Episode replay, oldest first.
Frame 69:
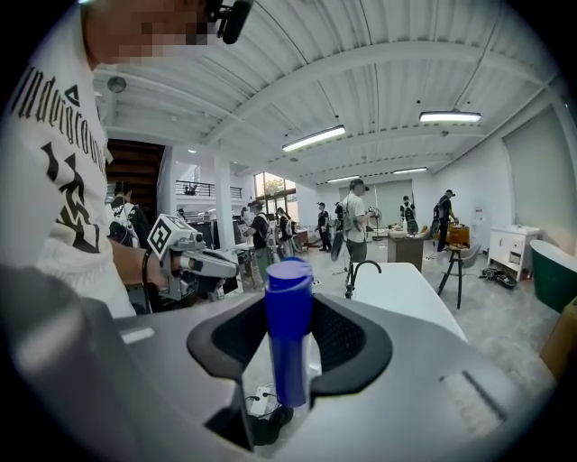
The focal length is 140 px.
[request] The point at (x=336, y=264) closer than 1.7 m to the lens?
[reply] no
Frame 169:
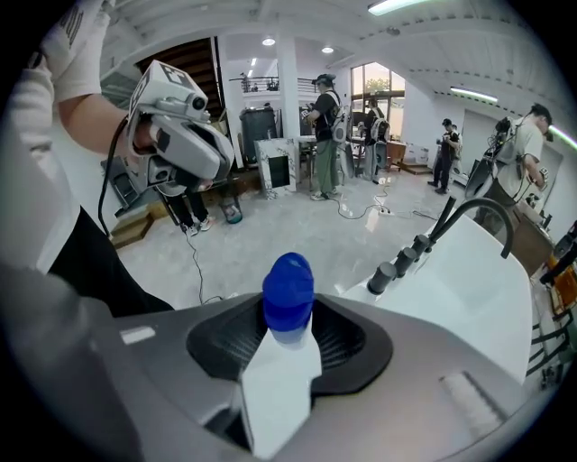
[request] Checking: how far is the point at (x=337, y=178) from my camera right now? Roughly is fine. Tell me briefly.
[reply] Approximately 1.8 m.
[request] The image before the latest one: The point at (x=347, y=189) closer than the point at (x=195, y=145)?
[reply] no
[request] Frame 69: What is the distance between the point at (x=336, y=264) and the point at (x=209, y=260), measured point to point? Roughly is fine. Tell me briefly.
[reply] It's about 3.3 m.
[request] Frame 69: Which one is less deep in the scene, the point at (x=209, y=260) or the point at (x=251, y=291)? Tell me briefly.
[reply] The point at (x=209, y=260), by the look of it.
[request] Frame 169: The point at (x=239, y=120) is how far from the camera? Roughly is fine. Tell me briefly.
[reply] Maybe 2.0 m.
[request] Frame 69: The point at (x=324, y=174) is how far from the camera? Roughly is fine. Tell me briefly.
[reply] About 4.6 m from the camera.
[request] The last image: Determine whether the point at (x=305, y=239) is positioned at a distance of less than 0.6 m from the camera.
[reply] no
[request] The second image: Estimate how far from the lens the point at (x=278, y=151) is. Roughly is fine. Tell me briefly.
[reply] That's 1.6 m.
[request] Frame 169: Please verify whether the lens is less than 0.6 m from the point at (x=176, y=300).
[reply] no
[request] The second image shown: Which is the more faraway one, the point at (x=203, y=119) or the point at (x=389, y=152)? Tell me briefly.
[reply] The point at (x=389, y=152) is the farther one.
